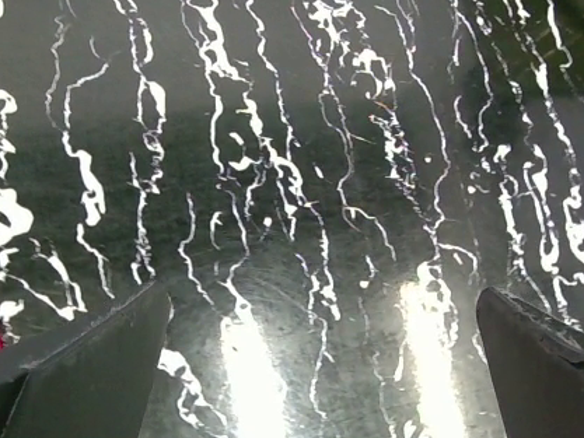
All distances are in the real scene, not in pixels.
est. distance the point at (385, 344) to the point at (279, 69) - 236 millimeters.
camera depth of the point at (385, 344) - 423 millimeters.
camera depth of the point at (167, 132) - 408 millimeters.
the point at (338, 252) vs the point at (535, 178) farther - The point at (535, 178).
